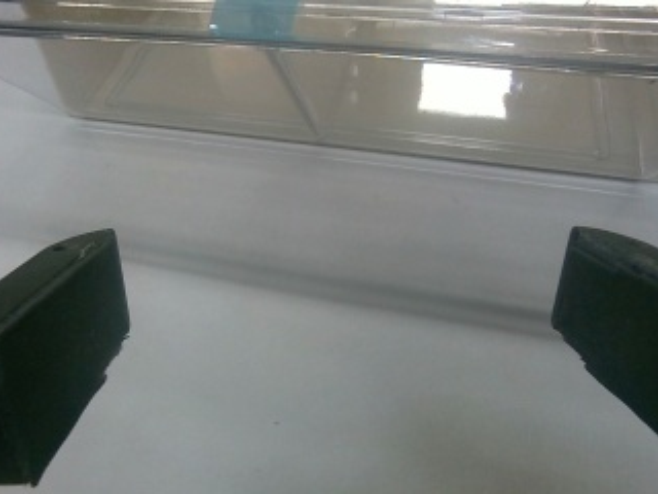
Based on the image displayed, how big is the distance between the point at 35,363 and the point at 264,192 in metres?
0.131

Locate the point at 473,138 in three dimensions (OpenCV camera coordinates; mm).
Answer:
(52, -39, 163)

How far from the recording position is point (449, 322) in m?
0.150

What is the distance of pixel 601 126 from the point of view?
138 millimetres

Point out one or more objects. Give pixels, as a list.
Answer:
- clear plastic box (336, 85)

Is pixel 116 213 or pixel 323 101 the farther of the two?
pixel 116 213

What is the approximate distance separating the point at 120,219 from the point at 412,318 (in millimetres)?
124

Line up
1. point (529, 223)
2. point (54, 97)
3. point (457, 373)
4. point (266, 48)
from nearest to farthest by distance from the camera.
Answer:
point (266, 48), point (457, 373), point (529, 223), point (54, 97)

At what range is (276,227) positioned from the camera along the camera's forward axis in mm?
175

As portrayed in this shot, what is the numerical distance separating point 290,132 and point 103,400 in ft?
0.401

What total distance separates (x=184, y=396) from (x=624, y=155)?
16.6 cm

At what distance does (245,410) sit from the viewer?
137 millimetres

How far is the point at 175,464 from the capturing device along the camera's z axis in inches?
5.10

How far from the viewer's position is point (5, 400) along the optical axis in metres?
0.056

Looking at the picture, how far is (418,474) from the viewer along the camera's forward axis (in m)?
0.125

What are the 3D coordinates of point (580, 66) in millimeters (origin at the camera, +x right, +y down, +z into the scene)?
(54, -39, 98)

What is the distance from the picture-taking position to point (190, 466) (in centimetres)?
12.9

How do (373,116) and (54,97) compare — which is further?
(54,97)
